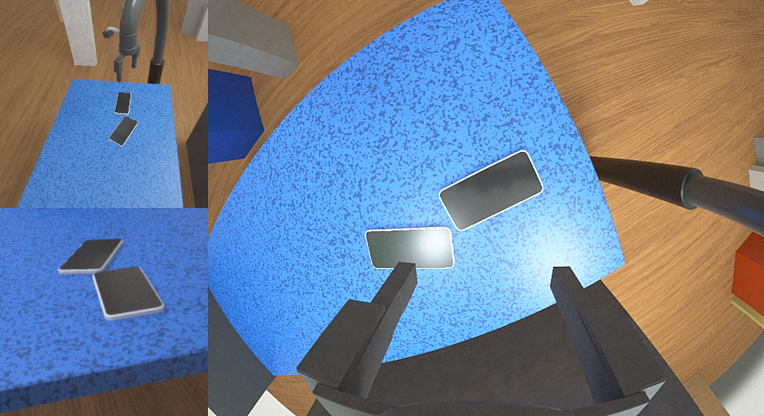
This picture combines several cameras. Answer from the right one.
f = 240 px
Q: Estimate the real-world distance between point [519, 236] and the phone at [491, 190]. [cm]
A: 9 centimetres.
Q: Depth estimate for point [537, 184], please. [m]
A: 0.37 metres.
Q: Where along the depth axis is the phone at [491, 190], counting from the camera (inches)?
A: 14 inches.
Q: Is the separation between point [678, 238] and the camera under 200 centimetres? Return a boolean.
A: True
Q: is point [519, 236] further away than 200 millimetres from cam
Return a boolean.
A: True
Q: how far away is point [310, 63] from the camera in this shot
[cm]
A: 84 centimetres.
